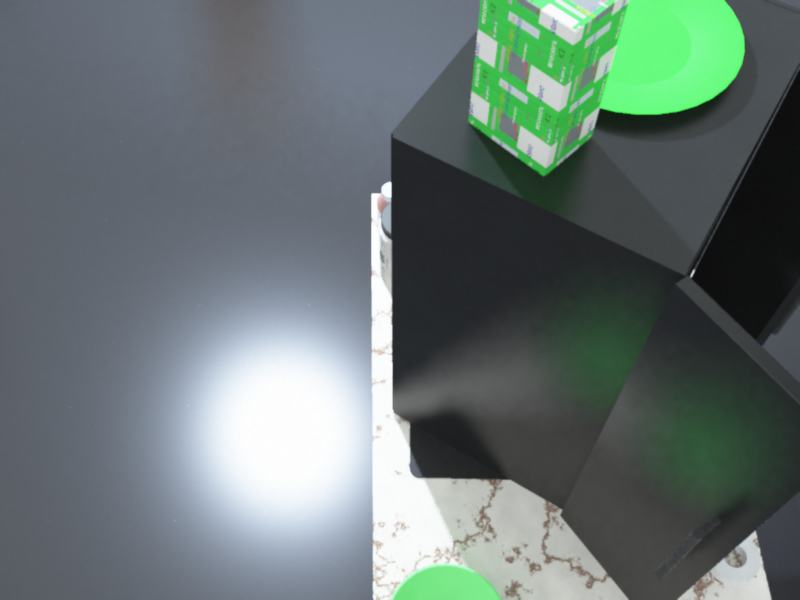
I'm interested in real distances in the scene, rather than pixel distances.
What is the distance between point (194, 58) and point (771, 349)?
191.3cm

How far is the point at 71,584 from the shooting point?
6.439 ft

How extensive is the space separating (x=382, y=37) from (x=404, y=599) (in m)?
2.128

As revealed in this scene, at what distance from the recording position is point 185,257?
242.2 cm

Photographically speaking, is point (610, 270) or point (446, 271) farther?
point (446, 271)

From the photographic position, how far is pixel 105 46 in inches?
112.16

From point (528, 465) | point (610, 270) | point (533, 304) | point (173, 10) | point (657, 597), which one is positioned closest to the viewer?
point (610, 270)

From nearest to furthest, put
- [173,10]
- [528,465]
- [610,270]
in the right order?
[610,270]
[528,465]
[173,10]

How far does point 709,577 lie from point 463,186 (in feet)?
2.320

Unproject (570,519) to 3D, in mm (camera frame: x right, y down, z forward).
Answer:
(229, 295, 1198)

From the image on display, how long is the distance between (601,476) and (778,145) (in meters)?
0.425

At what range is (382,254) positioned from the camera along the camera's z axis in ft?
4.464

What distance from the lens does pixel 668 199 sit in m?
0.767

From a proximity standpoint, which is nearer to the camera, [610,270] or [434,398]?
[610,270]

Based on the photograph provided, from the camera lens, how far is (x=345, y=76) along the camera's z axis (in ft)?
9.138

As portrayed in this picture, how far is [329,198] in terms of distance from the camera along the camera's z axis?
2532mm

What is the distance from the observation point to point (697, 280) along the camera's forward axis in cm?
125.9

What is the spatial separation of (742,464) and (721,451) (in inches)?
0.91

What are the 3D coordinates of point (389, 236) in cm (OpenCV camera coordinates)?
(-1.5, -9.3, 130.7)

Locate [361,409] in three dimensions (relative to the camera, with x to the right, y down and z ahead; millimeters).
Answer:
(-95, 269, 2188)

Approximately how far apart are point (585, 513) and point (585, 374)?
29.4 centimetres

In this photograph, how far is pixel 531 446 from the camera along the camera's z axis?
44.60 inches
